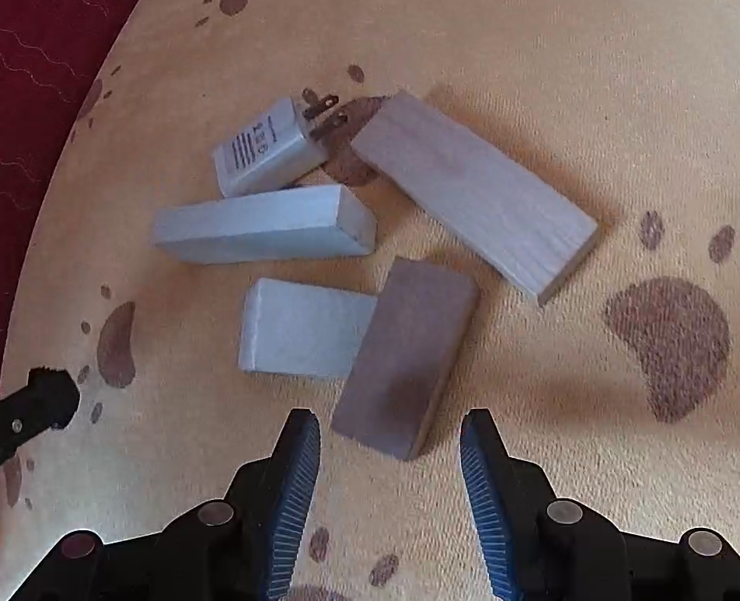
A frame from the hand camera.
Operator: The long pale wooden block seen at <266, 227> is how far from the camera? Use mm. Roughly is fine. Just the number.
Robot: 159
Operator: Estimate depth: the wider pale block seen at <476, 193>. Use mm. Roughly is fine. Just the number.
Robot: 146
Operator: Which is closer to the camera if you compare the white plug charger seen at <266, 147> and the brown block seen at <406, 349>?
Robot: brown block
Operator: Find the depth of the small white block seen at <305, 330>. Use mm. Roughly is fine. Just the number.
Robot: 154
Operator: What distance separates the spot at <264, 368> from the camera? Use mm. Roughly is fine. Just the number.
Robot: 150
